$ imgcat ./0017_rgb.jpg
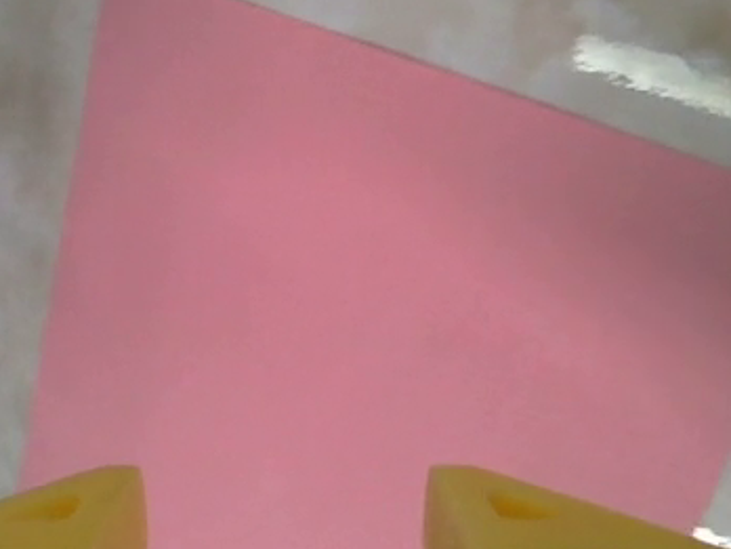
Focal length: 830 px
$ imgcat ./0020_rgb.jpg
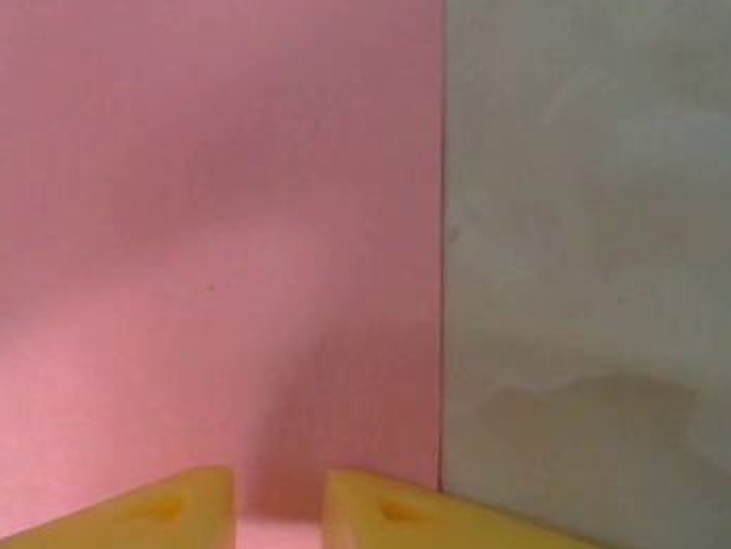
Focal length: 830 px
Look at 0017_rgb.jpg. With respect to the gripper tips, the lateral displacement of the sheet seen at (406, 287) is 0.023 m right.
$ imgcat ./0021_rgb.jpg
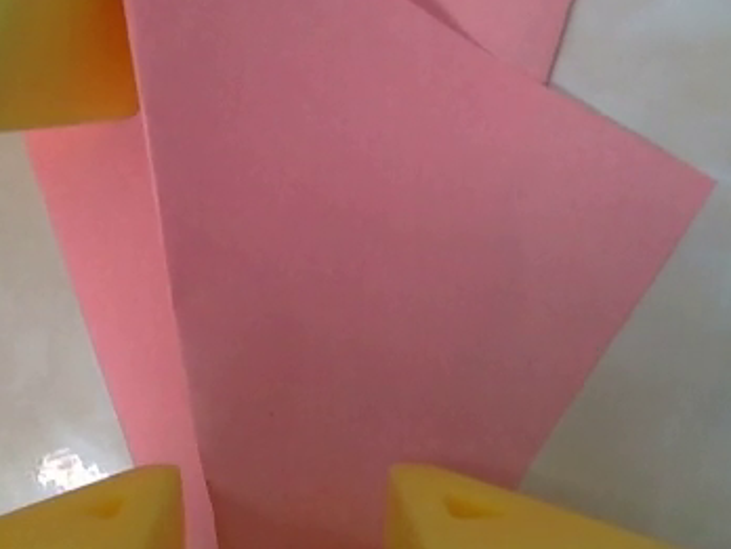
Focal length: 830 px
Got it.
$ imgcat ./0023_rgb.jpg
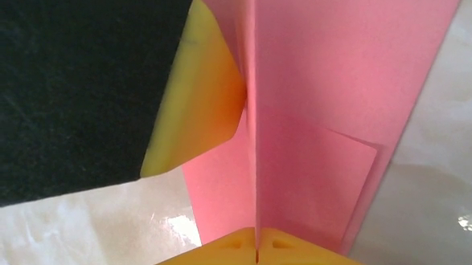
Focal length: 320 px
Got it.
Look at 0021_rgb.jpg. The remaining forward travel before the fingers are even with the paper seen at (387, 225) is 0.021 m.
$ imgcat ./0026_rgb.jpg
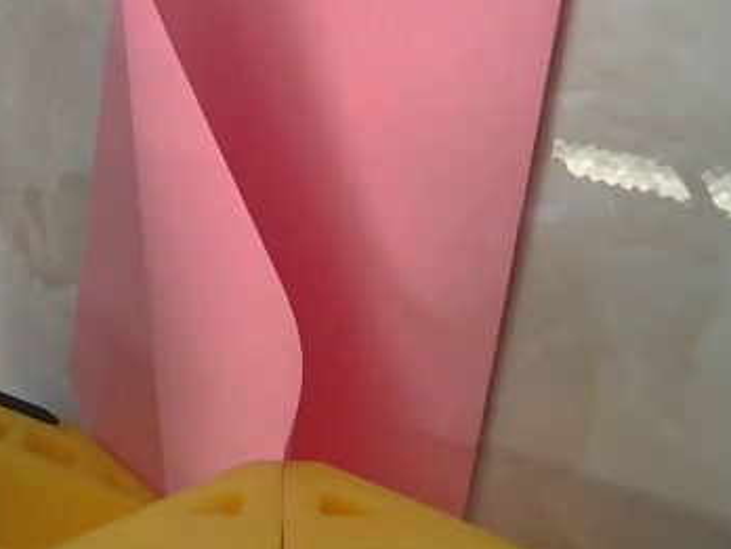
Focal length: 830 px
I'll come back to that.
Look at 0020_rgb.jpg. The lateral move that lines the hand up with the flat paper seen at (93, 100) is 0.022 m left.
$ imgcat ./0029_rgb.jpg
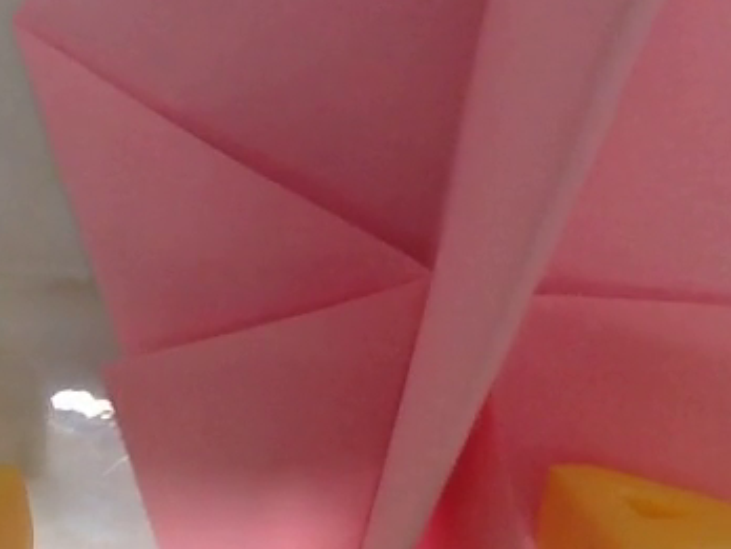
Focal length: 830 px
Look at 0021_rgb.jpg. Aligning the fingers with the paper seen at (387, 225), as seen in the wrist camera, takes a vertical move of 0.025 m up.
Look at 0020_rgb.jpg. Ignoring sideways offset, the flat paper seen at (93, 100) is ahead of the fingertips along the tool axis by 0.023 m.
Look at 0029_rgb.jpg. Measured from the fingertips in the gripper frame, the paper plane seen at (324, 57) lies 0.004 m right, 0.048 m up and 0.014 m forward.
